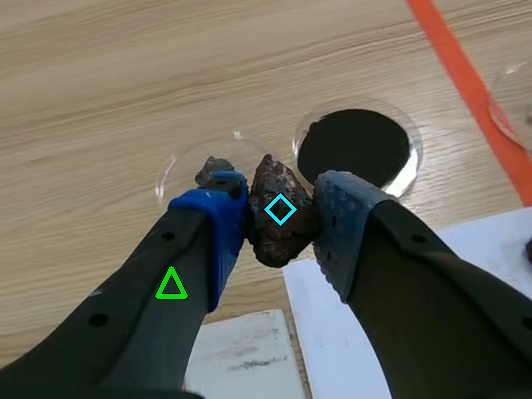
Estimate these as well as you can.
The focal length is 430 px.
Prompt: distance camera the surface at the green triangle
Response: approx. 0.094 m

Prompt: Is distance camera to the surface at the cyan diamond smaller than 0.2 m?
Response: yes

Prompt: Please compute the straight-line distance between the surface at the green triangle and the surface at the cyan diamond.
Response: approx. 0.052 m

